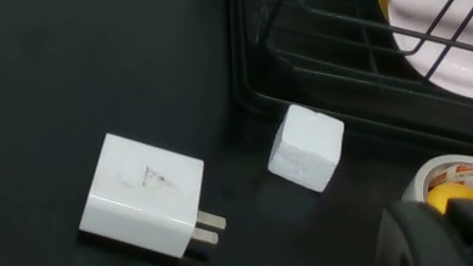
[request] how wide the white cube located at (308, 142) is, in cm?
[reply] Somewhere near 3.7 centimeters.
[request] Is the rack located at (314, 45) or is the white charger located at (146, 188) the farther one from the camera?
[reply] The rack is the farther one.
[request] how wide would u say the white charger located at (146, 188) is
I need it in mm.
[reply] I'd say 50 millimeters.
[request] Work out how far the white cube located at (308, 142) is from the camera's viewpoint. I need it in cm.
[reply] The depth is 41.7 centimeters.
